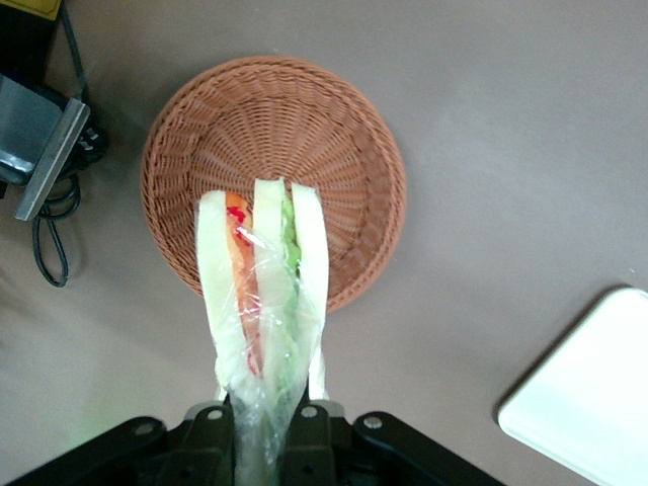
**Question:** Distance of the basket located at (x=193, y=143) from the lens?
[A] 1.13m
[B] 0.71m
[C] 0.45m
**Answer:** C

**Question:** Give the depth of the spot at (x=26, y=21) relative to the camera.
[A] 0.40m
[B] 1.56m
[C] 3.09m
[D] 0.78m
**Answer:** A

**Question:** how far away is the spot at (x=57, y=392) from the camera in this shot
[A] 1.44m
[B] 0.60m
[C] 2.24m
[D] 0.93m
**Answer:** B

**Question:** Range to the spot at (x=457, y=185)?
[A] 0.46m
[B] 0.20m
[C] 0.13m
[D] 0.31m
**Answer:** A

